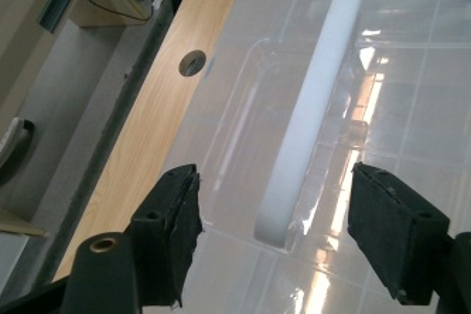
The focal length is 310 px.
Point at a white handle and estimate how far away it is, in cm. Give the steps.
Pixel: (307, 120)
Opposite edges: (292, 114), (322, 124)
Span in the image = sqrt((322 - 292)^2 + (124 - 114)^2) = 32 px
Physical span: about 1.2 cm
Depth = focal length * physical span / span in the image = 310 * 1.2 / 32 = 11.6 cm
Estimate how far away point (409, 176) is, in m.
0.31
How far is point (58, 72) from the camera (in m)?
1.78
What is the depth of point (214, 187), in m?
0.39
